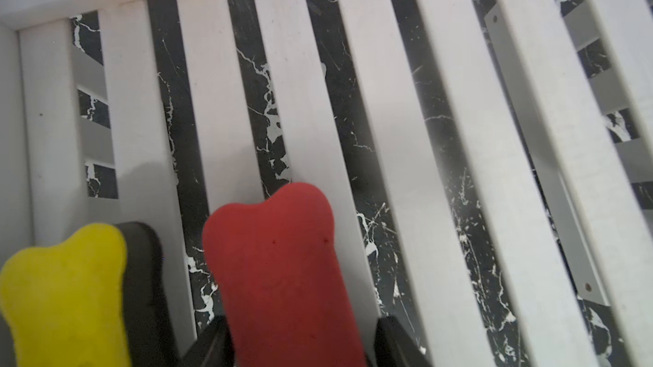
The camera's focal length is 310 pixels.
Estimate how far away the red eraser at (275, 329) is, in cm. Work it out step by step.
True size ≈ 3.2 cm
Endpoints: (233, 342), (351, 308)
Apparent size = √((351 − 233)² + (342 − 308)²) = 123 px
Depth = focal length × true size ÷ apparent size = 310 × 3.2 ÷ 123 = 8.1 cm
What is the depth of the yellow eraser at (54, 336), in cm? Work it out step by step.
True size ≈ 3.0 cm
Endpoints: (14, 340), (125, 330)
Apparent size = √((125 − 14)² + (340 − 330)²) = 111 px
Depth = focal length × true size ÷ apparent size = 310 × 3.0 ÷ 111 = 8.4 cm
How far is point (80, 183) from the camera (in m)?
0.11
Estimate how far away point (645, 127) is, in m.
0.11
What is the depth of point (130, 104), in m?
0.11
